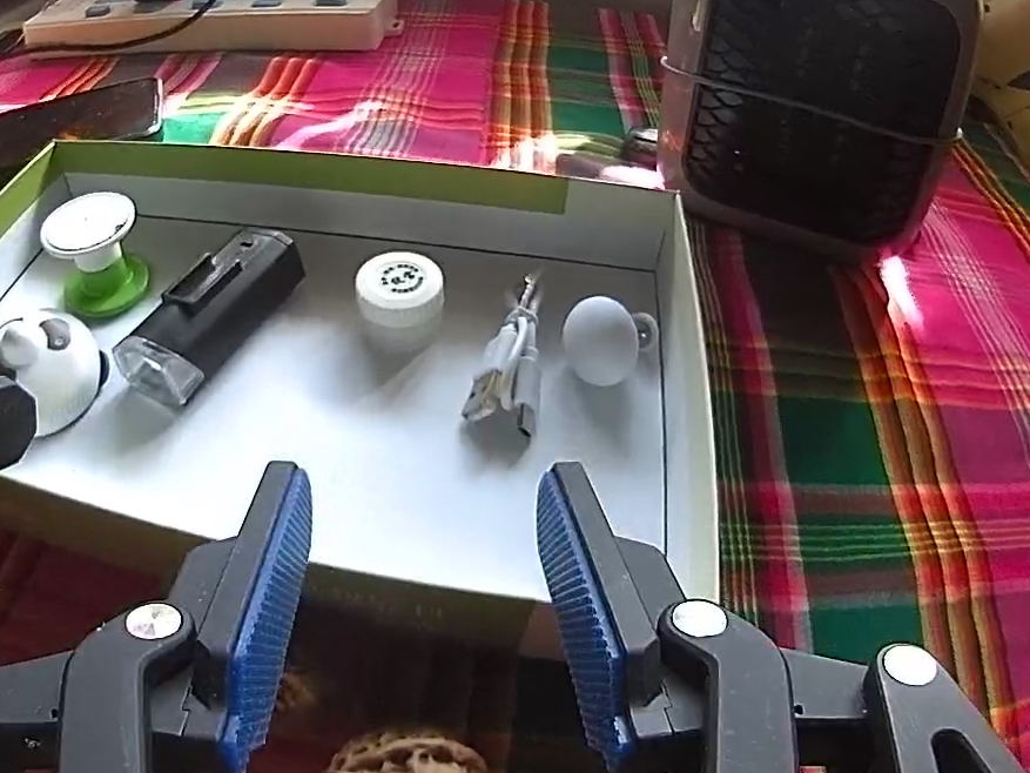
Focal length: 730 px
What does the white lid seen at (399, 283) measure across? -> About 2.6 cm
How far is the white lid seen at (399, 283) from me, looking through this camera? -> About 21.8 cm
